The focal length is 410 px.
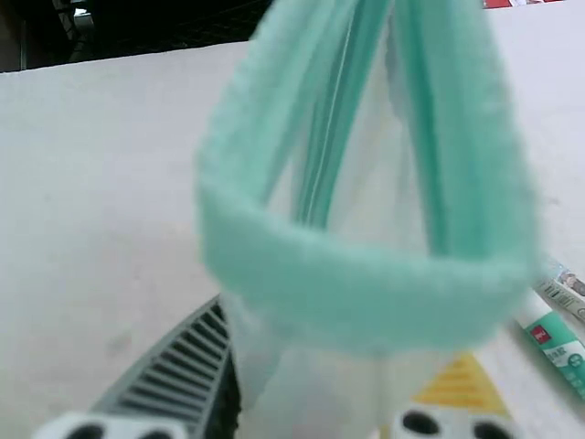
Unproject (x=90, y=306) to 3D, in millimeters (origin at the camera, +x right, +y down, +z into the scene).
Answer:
(-125, 53, 255)

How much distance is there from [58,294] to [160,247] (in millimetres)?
67

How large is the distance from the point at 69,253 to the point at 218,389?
23.5 centimetres

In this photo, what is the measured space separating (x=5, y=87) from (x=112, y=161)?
151 millimetres

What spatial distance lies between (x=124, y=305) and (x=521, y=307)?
24.2cm

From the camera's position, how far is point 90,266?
0.271 metres

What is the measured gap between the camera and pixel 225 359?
0.092 m

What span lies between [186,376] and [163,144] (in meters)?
0.282

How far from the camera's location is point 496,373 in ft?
0.772

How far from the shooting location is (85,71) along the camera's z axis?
39.0 cm

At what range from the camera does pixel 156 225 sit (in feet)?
0.957

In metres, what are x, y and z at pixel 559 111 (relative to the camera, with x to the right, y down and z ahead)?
(0.240, -0.098, 0.373)

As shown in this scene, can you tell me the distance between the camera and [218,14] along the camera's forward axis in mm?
613

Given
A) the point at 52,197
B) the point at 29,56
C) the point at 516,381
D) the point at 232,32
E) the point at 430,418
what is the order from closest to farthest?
the point at 430,418, the point at 516,381, the point at 52,197, the point at 232,32, the point at 29,56

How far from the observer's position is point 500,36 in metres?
0.442

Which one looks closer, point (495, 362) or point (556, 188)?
point (495, 362)

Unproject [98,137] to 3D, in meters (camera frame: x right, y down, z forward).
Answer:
(-0.161, -0.068, 0.342)

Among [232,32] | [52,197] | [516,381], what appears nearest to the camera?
[516,381]

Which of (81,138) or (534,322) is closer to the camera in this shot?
(534,322)

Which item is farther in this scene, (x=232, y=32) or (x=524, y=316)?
(x=232, y=32)

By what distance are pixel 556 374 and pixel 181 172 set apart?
0.922ft

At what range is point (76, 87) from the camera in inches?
14.86

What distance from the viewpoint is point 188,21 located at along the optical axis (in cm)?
61.0
